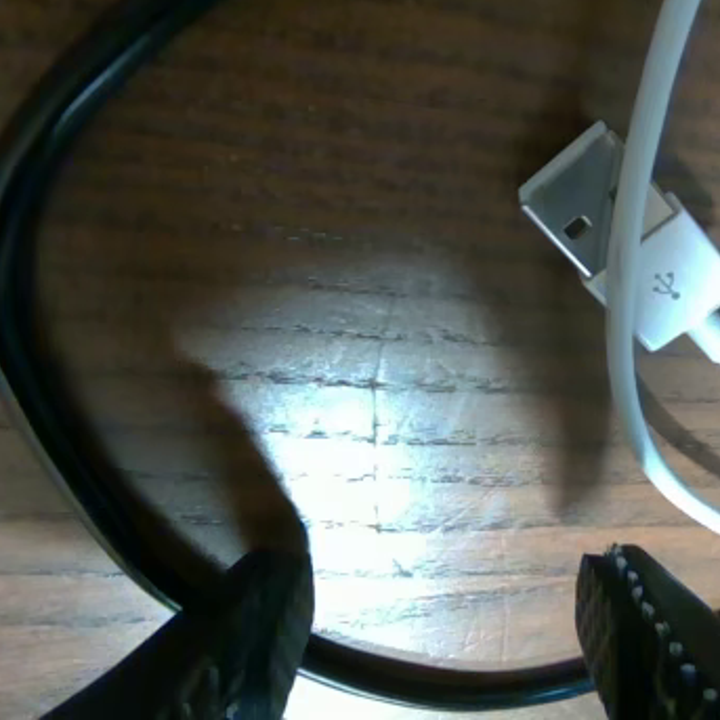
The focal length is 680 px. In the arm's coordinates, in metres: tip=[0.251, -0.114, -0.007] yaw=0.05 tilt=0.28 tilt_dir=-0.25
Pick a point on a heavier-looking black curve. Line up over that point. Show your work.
Heavier-looking black curve: pixel (19, 380)
Spot straight below the gripper: (428, 548)
Offset right in the picture ≈ -0.044 m
Offset up in the picture ≈ 0.038 m
Picture right, in the arm's axes = (cos(yaw), sin(yaw)) = (cos(0.05), sin(0.05)) = (0.999, 0.050)
Picture up, in the arm's axes = (-sin(yaw), cos(yaw)) = (-0.050, 0.999)
Move = offset right · picture right + offset up · picture up = -0.044 · (0.999, 0.050) + 0.038 · (-0.050, 0.999) = (-0.046, 0.036) m
Goal = tip + move = (0.251, -0.114) + (-0.046, 0.036) = (0.205, -0.078) m
Length of the move = √((-0.046)² + 0.036²) = 0.058 m
Lined up already (within 0.02 m)? 0.058 ≥ 0.02, so no
